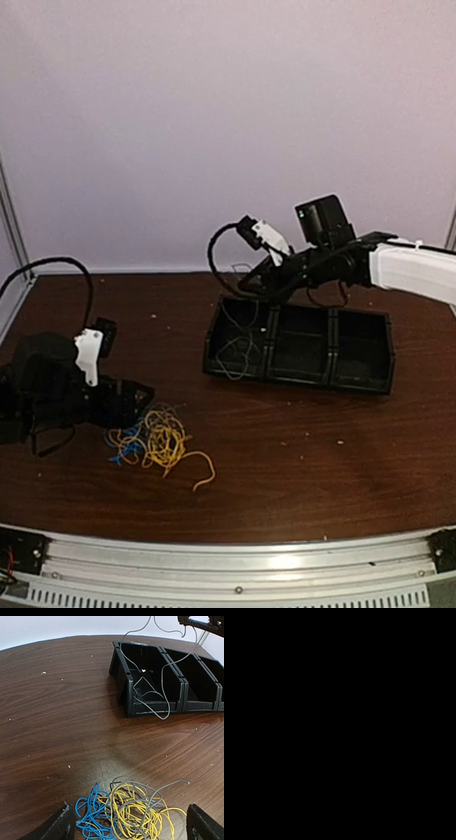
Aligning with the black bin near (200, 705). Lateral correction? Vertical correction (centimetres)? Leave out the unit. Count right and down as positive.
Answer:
[15.8, -0.7]
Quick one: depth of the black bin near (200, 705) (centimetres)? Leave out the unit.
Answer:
33.0
